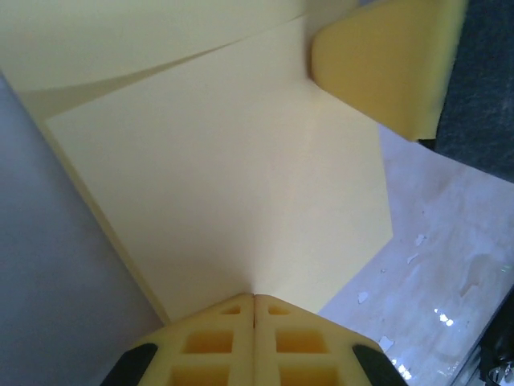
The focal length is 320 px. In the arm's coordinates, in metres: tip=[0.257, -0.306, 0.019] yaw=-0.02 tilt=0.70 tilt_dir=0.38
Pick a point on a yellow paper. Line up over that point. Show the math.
Yellow paper: pixel (233, 180)
Going straight down, the gripper lands at: (245, 304)
Offset right in the picture ≈ -0.005 m
Offset up in the picture ≈ 0.039 m
Picture right, in the arm's axes = (cos(yaw), sin(yaw)) = (cos(-0.02), sin(-0.02)) = (1.000, -0.020)
Picture up, in the arm's axes = (-sin(yaw), cos(yaw)) = (0.020, 1.000)
Move = offset right × picture right + offset up × picture up = -0.005 × (1.000, -0.020) + 0.039 × (0.020, 1.000) = (-0.004, 0.039) m
Goal = tip + move = (0.257, -0.306) + (-0.004, 0.039) = (0.253, -0.267) m
Length of the move = √((-0.004)² + 0.039²) = 0.039 m
Already lined up (within 0.02 m)? 0.039 ≥ 0.02, so no
